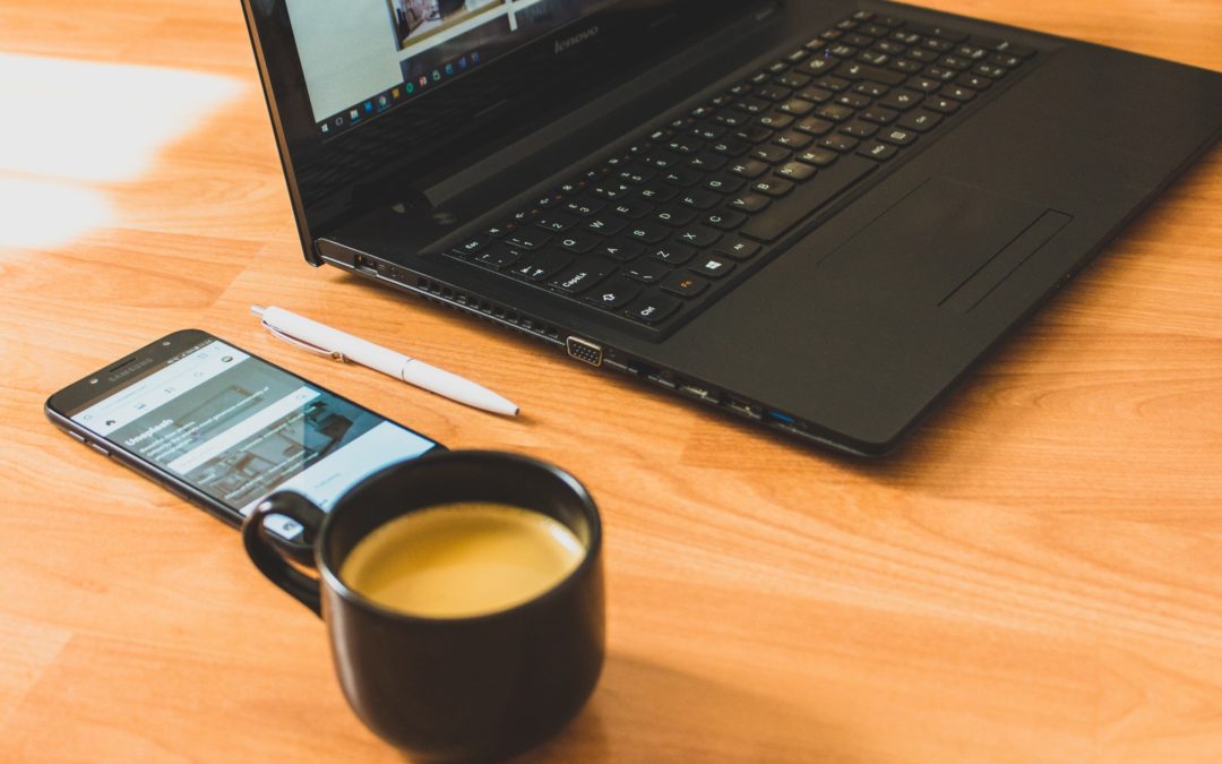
the black mug at pixel (455, 654) depth from viewpoint = 23.8 inches
point-to-point distance the black smartphone at pixel (229, 428)–the spacebar key at pixel (808, 198) = 11.6 inches
the spacebar key at pixel (808, 198) camera distance = 35.0 inches
camera depth of the white pen = 32.6 inches
spatial distance the laptop keyboard at pixel (743, 168) to the white pen at pixel (378, 360) = 8.2 inches
depth to the laptop keyboard = 35.8 inches
distant one of point (553, 500), point (831, 323) = point (831, 323)
